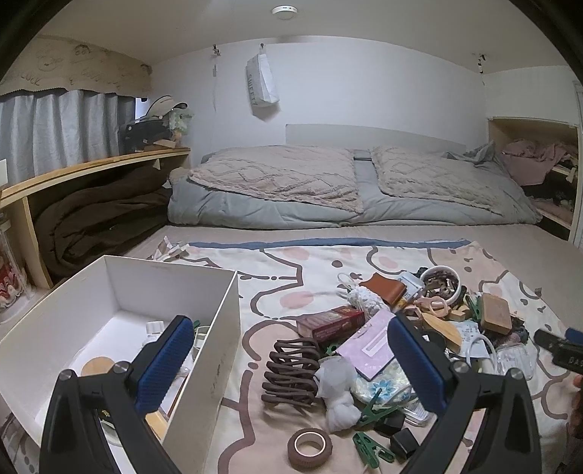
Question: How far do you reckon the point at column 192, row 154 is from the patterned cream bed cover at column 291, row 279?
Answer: 1091 mm.

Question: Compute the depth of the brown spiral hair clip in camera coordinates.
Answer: 227 mm.

